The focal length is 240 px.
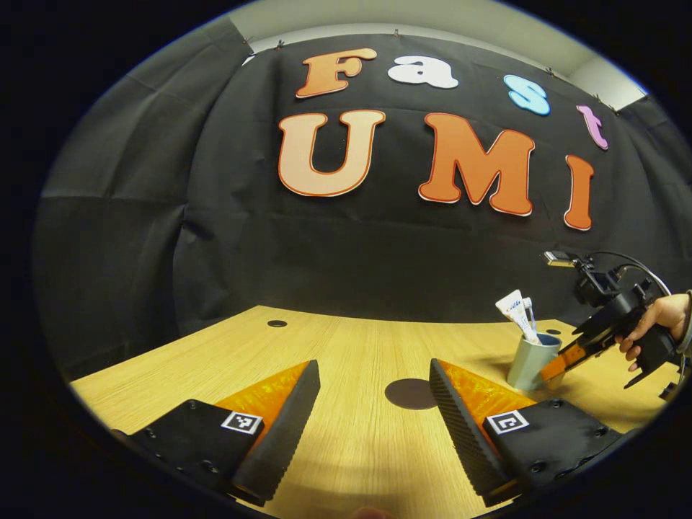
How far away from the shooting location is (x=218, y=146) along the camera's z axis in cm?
56.9

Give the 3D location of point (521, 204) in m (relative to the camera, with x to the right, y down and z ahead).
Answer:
(0.520, -0.196, 0.529)

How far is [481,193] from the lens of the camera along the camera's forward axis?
54.8cm

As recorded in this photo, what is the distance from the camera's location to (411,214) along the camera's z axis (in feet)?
1.974

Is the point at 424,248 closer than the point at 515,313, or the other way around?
the point at 515,313

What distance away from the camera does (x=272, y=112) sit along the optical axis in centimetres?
62.8

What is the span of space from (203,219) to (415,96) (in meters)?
0.782

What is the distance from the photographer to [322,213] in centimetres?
64.5

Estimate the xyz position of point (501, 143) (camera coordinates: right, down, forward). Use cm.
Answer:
(46.5, -41.9, 50.7)

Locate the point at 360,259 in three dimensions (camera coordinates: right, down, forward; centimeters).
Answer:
(3.9, -0.1, 64.9)

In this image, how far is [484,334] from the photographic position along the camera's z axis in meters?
0.566

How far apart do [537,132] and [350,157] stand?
67.4 centimetres

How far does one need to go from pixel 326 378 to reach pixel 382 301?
0.350m

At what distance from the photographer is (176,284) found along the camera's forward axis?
0.558 meters

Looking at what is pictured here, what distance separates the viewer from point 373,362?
42.8 cm

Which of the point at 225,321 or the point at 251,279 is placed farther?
the point at 251,279

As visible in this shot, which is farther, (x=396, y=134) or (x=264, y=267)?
(x=264, y=267)

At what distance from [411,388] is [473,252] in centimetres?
46.2

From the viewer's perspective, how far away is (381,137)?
1.885ft

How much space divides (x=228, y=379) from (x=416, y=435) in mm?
311

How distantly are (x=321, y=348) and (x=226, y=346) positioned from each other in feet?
0.711
